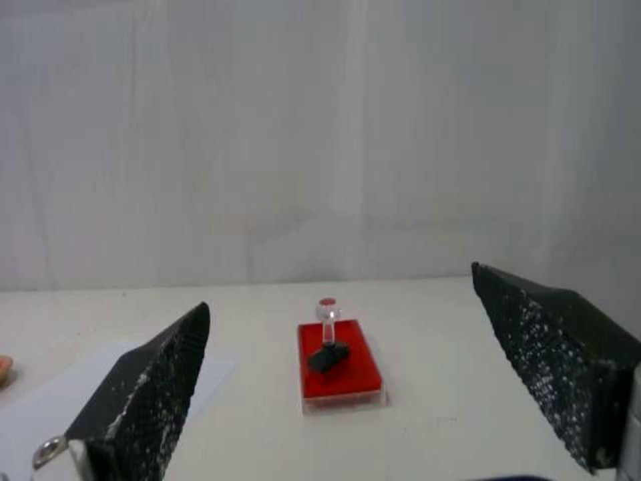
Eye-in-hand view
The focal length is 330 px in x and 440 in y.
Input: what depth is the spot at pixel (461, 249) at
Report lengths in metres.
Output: I'd estimate 0.628 metres.
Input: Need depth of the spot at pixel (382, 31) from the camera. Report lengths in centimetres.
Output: Looks like 52.6 centimetres.
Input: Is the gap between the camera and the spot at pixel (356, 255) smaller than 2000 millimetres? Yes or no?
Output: yes
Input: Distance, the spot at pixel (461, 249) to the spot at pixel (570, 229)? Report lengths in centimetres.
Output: Straight line: 20.0 centimetres.
